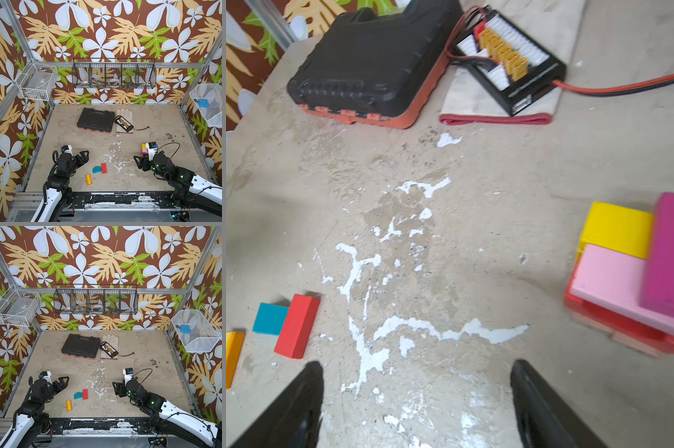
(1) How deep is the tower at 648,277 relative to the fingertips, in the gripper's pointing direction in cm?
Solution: 4.4 centimetres
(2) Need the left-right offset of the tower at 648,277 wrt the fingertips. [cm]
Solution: Right: 11.8 centimetres
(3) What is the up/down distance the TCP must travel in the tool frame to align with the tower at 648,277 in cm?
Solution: Up: 0.7 centimetres
